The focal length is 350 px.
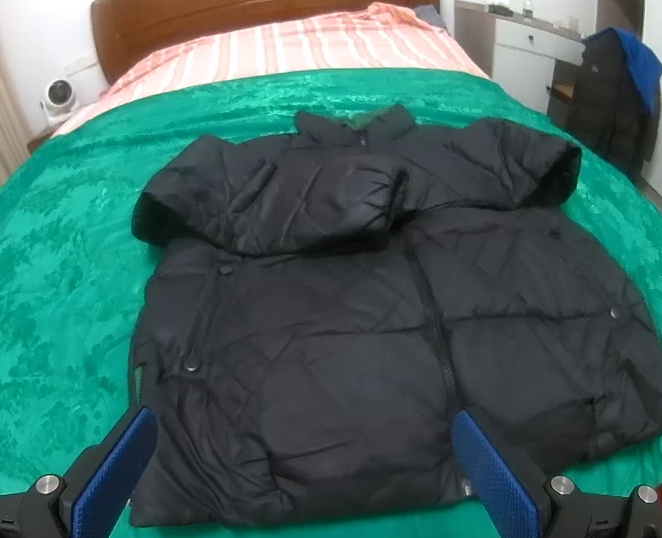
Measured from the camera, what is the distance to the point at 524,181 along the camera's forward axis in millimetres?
357

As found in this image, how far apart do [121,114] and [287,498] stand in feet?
3.57

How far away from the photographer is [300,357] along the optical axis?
0.774ft

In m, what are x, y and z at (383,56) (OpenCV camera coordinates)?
(0.207, -0.800, 1.157)

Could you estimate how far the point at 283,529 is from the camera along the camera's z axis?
0.575ft

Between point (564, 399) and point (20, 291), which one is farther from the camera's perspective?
point (20, 291)

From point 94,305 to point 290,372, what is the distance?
0.26 metres

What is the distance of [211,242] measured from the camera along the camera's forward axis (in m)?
0.35

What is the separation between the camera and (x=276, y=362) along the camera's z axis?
0.777 ft

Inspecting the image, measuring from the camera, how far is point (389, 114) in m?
0.54

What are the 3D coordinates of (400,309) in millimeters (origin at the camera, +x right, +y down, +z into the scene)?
(50, 29, 253)

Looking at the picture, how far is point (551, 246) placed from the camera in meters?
0.29

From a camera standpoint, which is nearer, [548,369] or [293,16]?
[548,369]

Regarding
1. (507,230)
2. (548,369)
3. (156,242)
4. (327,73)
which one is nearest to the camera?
(548,369)

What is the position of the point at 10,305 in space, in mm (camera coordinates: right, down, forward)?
(-439, 33, 342)

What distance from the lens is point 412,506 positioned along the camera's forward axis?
0.572 ft

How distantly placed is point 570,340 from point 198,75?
4.446 feet

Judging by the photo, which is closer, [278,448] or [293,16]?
[278,448]

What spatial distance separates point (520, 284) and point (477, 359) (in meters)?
0.09

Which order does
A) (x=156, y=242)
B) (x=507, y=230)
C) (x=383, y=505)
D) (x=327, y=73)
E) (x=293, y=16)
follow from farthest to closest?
(x=293, y=16)
(x=327, y=73)
(x=156, y=242)
(x=507, y=230)
(x=383, y=505)

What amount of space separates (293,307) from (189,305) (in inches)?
3.79

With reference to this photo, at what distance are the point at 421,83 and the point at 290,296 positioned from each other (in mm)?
840

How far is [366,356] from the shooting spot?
0.23 m
